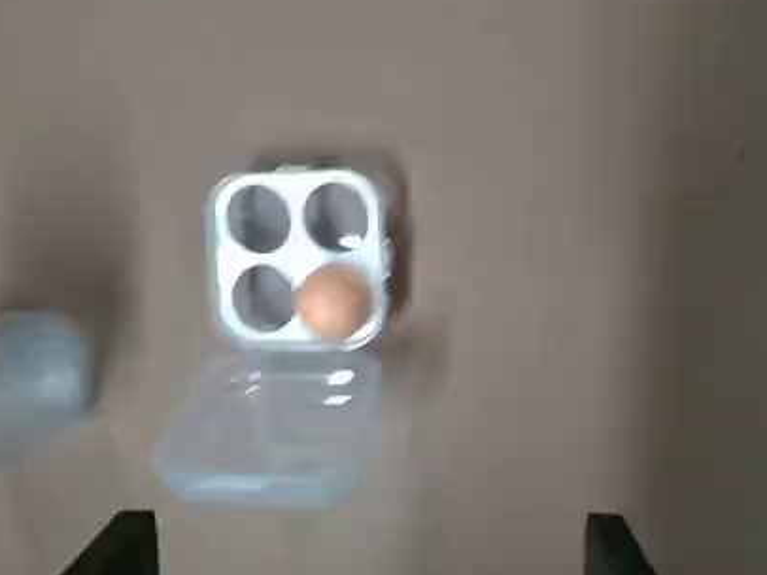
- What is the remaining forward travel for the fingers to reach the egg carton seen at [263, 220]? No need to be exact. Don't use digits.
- twenty-nine centimetres
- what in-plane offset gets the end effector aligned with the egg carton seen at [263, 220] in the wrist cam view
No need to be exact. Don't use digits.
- left: nine centimetres, up: five centimetres
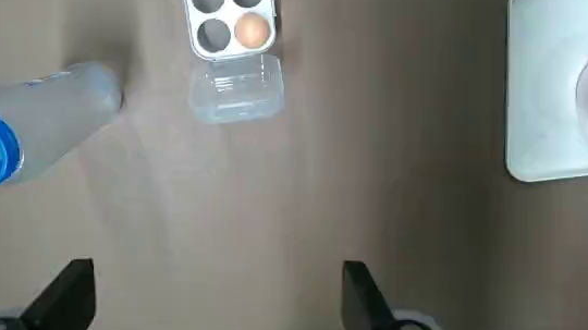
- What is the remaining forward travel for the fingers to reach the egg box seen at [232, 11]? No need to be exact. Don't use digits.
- thirty-six centimetres
